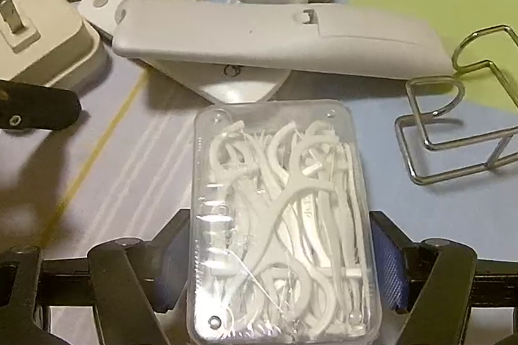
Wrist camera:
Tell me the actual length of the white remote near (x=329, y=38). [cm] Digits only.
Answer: 13.9
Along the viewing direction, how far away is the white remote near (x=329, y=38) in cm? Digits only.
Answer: 19.0
